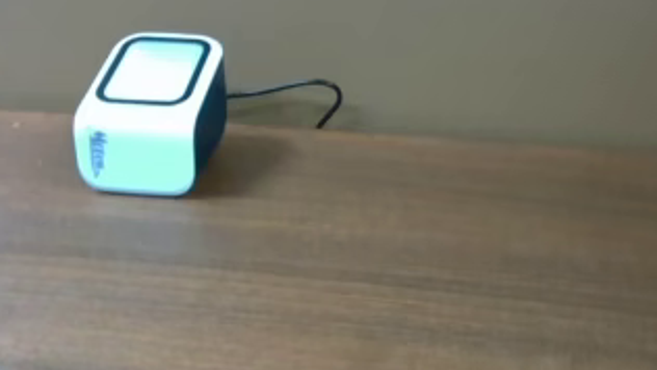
The estimated depth of the point at column 522, row 113 from the camera is 59.5 cm.
Looking through the camera, the point at column 132, row 77 is about 52.6 cm away.
Seen from the camera, the point at column 597, row 28 lies at a depth of 55.0 cm.
The image puts the point at column 620, row 308 at a depth of 37.8 cm.
Between the point at column 94, row 3 and the point at column 302, row 246, the object deeper in the scene is the point at column 94, row 3.
